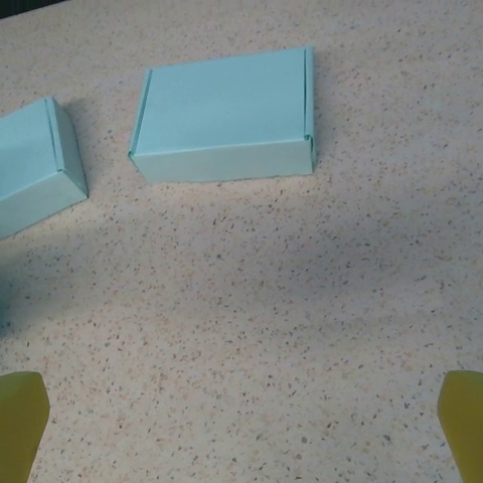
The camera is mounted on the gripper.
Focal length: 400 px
> Does the ray from the fingers go within 0.01 meters of the pale teal paper box located at (230, 118)? (Y/N)
N
> The pale teal paper box located at (230, 118): how far in front of the fingers, along the direction the hand points?
Approximately 0.26 meters
